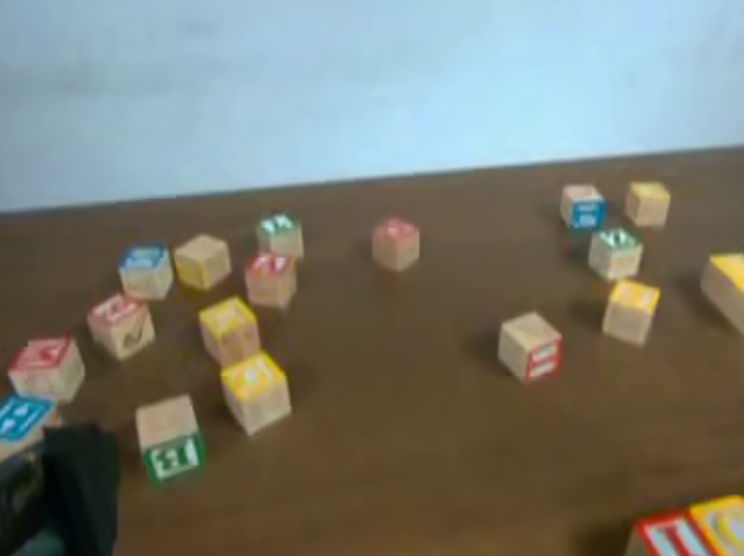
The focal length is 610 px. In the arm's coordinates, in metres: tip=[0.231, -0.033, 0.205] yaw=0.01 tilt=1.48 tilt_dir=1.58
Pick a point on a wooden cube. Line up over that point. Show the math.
Wooden cube: at (201, 256)
Going straight down, the gripper lands: below the image
Error right in the image ≈ -0.167 m
Error up in the image ≈ 0.338 m
Image right, in the arm's axes = (cos(yaw), sin(yaw)) = (cos(0.01), sin(0.01)) = (1.000, 0.010)
Image up, in the arm's axes = (-sin(yaw), cos(yaw)) = (-0.010, 1.000)
Move = error right × image right + error up × image up = -0.167 × (1.000, 0.010) + 0.338 × (-0.010, 1.000) = (-0.170, 0.336) m
Target = tip + move = (0.231, -0.033) + (-0.170, 0.336) = (0.061, 0.303) m
Length of the move = √((-0.170)² + 0.336²) = 0.377 m
Lined up before the move (within 0.02 m)? 0.377 ≥ 0.02, so no
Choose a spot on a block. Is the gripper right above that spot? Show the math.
Block: at (531, 340)
Going straight down, the gripper lands: below the image
Error right in the image ≈ 0.080 m
Error up in the image ≈ 0.240 m
Image right, in the arm's axes = (cos(yaw), sin(yaw)) = (cos(0.01), sin(0.01)) = (1.000, 0.010)
Image up, in the arm's axes = (-sin(yaw), cos(yaw)) = (-0.010, 1.000)
Move = error right × image right + error up × image up = 0.080 × (1.000, 0.010) + 0.240 × (-0.010, 1.000) = (0.078, 0.241) m
Target = tip + move = (0.231, -0.033) + (0.078, 0.241) = (0.309, 0.208) m
Length of the move = √(0.078² + 0.241²) = 0.253 m
Lined up (within 0.02 m)? 0.253 ≥ 0.02, so no
